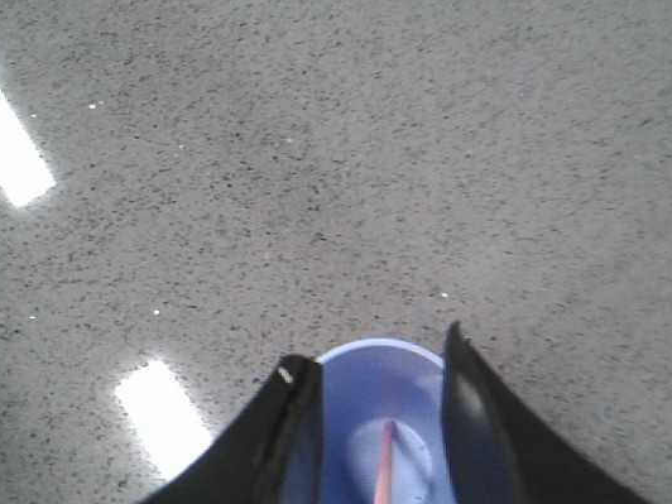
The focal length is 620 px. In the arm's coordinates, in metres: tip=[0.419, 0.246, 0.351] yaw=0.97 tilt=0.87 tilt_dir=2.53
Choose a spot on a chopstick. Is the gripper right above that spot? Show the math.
Chopstick: pixel (383, 483)
Going straight down, the gripper lands at: (381, 495)
Gap right in the picture ~ 0.001 m
Gap up in the picture ~ 0.007 m
Picture right, in the arm's axes = (cos(yaw), sin(yaw)) = (cos(0.97), sin(0.97)) = (0.565, 0.825)
Picture up, in the arm's axes = (-sin(yaw), cos(yaw)) = (-0.825, 0.565)
Move = gap right * picture right + gap up * picture up = 0.001 * (0.565, 0.825) + 0.007 * (-0.825, 0.565) = (-0.005, 0.005) m
Target = tip + move = (0.419, 0.246) + (-0.005, 0.005) = (0.414, 0.251) m
Distance to move = sqrt((-0.005)**2 + 0.005**2) = 0.007 m
Lined up (within 0.02 m)? 0.007 < 0.02, so yes
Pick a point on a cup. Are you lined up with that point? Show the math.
Cup: pixel (348, 423)
Going straight down, the gripper lands at: (381, 495)
Gap right in the picture ~ -0.015 m
Gap up in the picture ~ 0.037 m
Picture right, in the arm's axes = (cos(yaw), sin(yaw)) = (cos(0.97), sin(0.97)) = (0.565, 0.825)
Picture up, in the arm's axes = (-sin(yaw), cos(yaw)) = (-0.825, 0.565)
Move = gap right * picture right + gap up * picture up = -0.015 * (0.565, 0.825) + 0.037 * (-0.825, 0.565) = (-0.039, 0.009) m
Target = tip + move = (0.419, 0.246) + (-0.039, 0.009) = (0.380, 0.255) m
Distance to move = sqrt((-0.039)**2 + 0.009**2) = 0.040 m
Lined up (within 0.02 m)? 0.040 >= 0.02, so no
